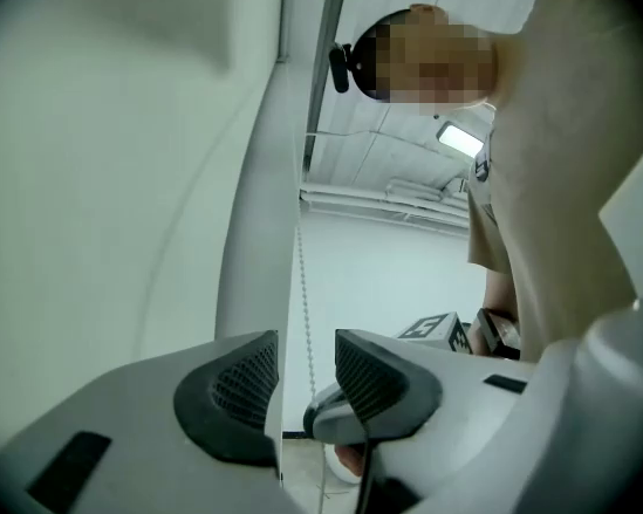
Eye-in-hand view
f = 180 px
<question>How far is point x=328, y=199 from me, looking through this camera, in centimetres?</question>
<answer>191.0</answer>
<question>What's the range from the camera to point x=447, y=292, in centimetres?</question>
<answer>224.8</answer>
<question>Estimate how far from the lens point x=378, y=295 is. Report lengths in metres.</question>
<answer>2.007</answer>
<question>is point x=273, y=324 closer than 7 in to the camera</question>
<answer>No</answer>
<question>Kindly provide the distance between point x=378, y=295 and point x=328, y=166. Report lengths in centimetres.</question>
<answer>161.9</answer>
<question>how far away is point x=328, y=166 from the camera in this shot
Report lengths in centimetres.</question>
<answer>195.6</answer>
